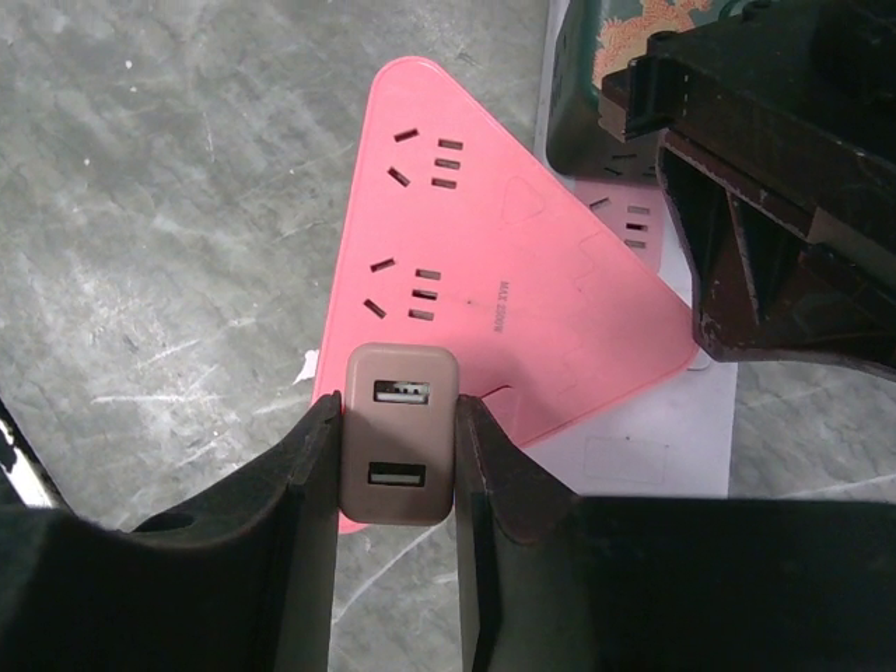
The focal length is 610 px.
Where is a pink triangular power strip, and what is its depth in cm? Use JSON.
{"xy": [486, 272], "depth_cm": 18.6}
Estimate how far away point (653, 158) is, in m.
0.192
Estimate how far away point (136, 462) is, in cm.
24.1
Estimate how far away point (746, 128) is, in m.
0.091
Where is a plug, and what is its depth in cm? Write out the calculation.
Position in the image: (403, 377)
Opposite edges: (394, 523), (404, 345)
Apparent size = √((404 - 394)² + (523 - 345)²) = 178 px
Real size ≈ 3.9 cm
Distance from the camera = focal length · real size / apparent size = 610 · 3.9 / 178 = 13.4 cm
